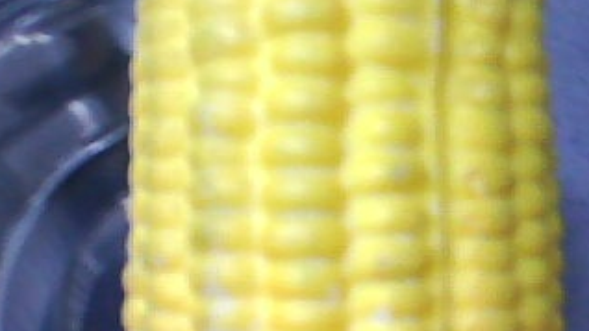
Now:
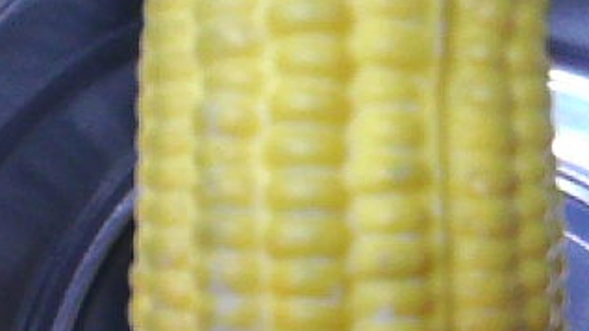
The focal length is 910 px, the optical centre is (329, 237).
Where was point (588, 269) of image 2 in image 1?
hidden
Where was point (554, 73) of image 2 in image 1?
hidden
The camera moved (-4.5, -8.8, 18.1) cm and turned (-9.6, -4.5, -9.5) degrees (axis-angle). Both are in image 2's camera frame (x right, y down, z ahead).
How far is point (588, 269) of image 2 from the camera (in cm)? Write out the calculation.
Match in image 1: hidden, so can't triangulate
Depth ≈ 22.0 cm
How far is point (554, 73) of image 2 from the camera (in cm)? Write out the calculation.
Match in image 1: hidden, so can't triangulate
Depth ≈ 22.1 cm
